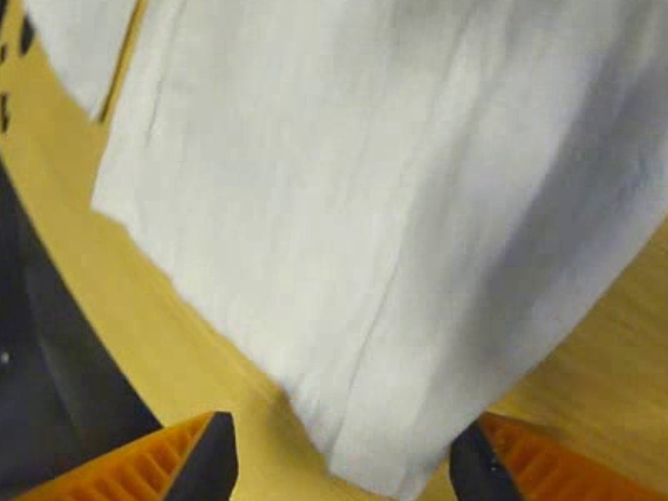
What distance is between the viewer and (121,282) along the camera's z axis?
314 millimetres

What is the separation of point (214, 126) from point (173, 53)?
58 mm

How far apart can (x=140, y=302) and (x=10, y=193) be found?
46.6 centimetres

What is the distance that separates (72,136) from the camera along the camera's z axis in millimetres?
353

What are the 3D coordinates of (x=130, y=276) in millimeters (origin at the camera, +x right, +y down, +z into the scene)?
(-123, 20, 304)

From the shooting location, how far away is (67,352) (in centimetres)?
67.9

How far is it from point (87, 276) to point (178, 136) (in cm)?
17.9

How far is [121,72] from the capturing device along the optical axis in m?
0.283

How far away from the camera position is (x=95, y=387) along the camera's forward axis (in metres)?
0.701

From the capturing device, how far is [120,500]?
9.2cm

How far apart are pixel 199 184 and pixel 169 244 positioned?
0.044 m

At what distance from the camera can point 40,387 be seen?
25.33 inches

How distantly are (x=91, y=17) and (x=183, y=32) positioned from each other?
0.464 ft

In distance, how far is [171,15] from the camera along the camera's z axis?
0.233 metres

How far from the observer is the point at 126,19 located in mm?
276

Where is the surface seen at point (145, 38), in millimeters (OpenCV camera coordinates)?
(-103, -126, 251)

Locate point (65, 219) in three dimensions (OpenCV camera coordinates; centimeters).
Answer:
(-21.1, -2.2, 38.0)
